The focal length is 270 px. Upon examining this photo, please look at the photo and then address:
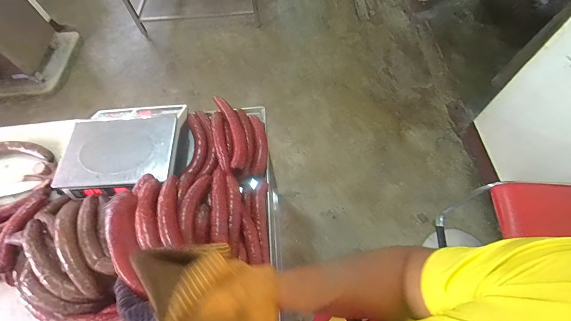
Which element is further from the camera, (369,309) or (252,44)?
(252,44)

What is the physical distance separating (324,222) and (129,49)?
2228mm

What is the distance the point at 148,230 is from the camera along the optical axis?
1.973 ft

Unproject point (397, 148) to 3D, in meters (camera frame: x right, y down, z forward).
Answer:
(0.757, -0.083, 1.829)

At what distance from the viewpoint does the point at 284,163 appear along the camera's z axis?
1791mm

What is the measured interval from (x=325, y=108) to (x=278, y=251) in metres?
1.064

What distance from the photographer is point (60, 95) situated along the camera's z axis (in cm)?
209.7

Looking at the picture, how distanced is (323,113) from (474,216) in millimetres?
1113

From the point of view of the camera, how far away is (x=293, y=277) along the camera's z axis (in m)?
0.413

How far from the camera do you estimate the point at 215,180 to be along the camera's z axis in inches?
29.27

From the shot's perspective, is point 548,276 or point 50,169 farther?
point 50,169

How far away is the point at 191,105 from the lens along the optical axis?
80.15 inches

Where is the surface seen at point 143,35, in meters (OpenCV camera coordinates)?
(-1.261, -1.117, 2.411)

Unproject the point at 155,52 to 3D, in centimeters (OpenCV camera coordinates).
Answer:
(-112.4, -93.8, 234.4)

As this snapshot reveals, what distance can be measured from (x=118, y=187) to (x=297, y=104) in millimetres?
1445

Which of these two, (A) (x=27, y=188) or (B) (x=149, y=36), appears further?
(B) (x=149, y=36)

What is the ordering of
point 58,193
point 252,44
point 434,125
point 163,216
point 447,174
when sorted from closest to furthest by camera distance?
point 163,216, point 58,193, point 447,174, point 434,125, point 252,44

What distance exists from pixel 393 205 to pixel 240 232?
1.220 meters

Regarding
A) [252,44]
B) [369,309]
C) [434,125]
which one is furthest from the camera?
[252,44]

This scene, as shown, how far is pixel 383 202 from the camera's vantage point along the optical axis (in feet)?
5.406

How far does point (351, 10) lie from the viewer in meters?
2.452

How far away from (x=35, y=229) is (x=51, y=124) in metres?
0.500

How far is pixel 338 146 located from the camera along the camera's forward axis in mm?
1841
